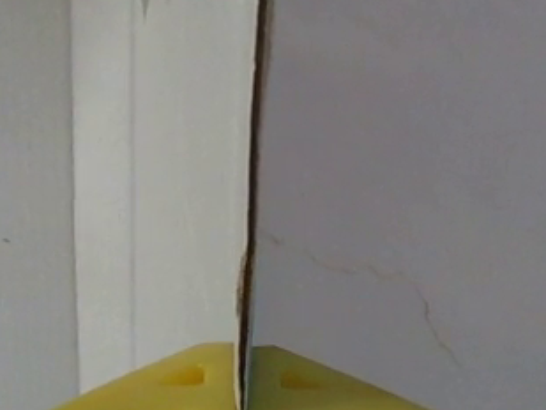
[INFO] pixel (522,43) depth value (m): 0.379
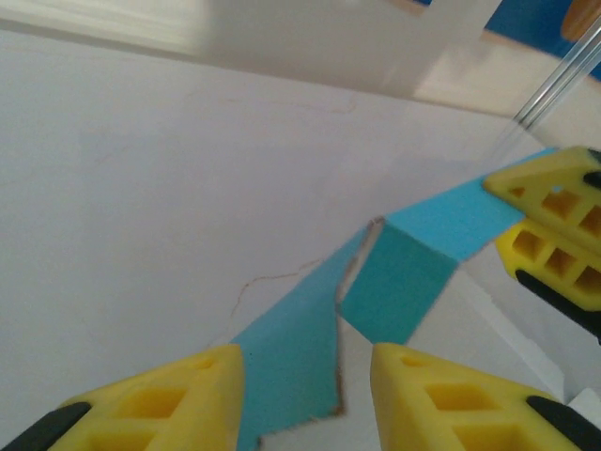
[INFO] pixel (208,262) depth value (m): 0.236
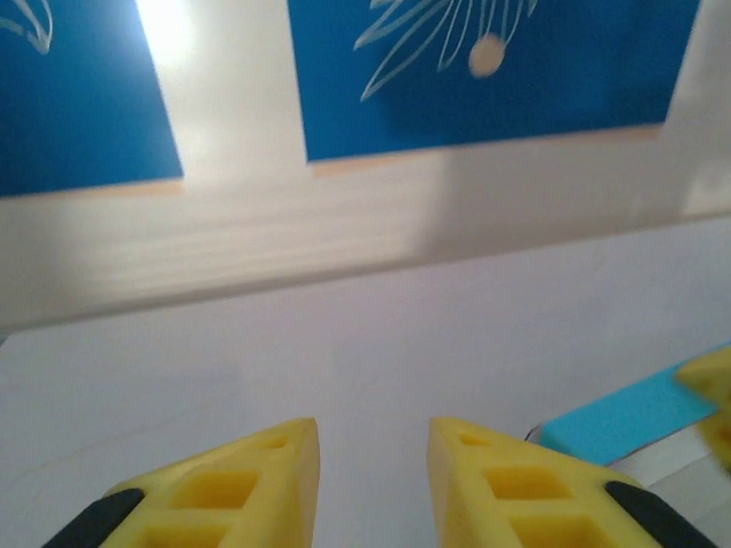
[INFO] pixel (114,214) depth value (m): 0.455
